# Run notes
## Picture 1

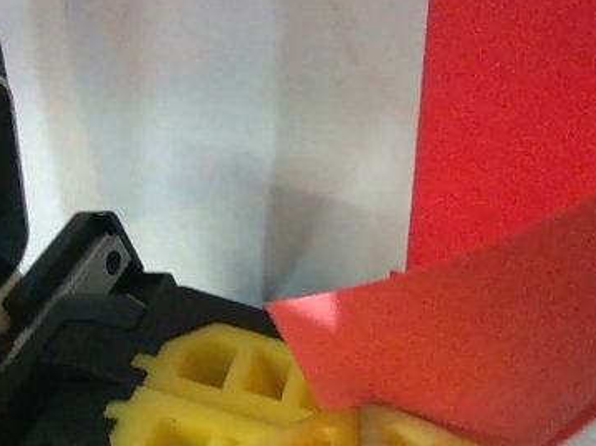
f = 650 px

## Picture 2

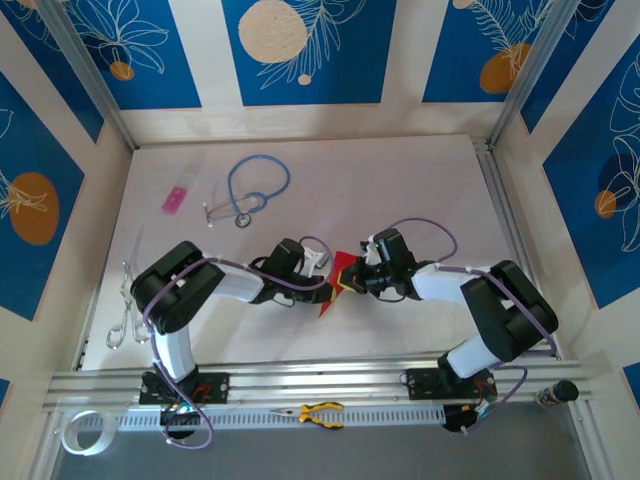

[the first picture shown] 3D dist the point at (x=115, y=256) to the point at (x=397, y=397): 10.0 cm
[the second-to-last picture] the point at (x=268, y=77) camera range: 15.5 cm
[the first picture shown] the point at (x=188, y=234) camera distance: 22.1 cm
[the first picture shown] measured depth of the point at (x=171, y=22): 19.1 cm
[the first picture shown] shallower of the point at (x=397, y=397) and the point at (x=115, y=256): the point at (x=397, y=397)
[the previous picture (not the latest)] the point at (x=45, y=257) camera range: 15.4 cm
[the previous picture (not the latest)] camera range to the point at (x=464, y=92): 10.3 cm
